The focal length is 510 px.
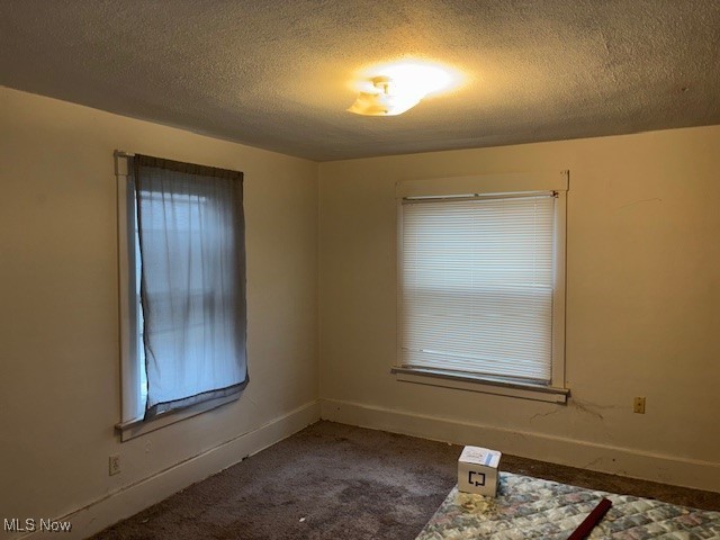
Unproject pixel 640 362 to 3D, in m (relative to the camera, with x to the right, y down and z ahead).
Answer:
(1.77, 0.59, 3.20)

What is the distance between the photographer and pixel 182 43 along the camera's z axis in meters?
1.74

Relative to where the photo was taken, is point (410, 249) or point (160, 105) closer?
point (160, 105)

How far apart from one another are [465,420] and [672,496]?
133 cm

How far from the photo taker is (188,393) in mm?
3035

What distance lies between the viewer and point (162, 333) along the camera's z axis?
9.37 feet

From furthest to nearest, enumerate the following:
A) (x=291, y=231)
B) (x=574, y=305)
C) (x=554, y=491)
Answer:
(x=291, y=231) > (x=574, y=305) > (x=554, y=491)

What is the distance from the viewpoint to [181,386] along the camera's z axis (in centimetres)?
299

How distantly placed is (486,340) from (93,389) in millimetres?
2510

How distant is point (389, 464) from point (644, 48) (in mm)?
2786

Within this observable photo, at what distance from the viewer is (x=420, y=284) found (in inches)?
153

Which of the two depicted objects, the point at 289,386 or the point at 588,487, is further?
the point at 289,386

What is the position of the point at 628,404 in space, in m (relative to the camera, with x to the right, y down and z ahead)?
(1.71, 0.86, 3.24)

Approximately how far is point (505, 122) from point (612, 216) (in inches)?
39.6

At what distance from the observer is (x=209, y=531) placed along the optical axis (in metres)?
2.62

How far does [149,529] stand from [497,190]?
294cm

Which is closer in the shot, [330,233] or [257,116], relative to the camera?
[257,116]

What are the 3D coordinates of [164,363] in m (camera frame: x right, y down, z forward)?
(-1.11, 0.53, 2.88)

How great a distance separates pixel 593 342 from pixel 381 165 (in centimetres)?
199

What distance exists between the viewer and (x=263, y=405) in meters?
3.73

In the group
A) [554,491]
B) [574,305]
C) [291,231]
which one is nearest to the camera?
[554,491]

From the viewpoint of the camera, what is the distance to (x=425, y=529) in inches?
76.2

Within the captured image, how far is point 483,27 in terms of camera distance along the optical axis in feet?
5.28
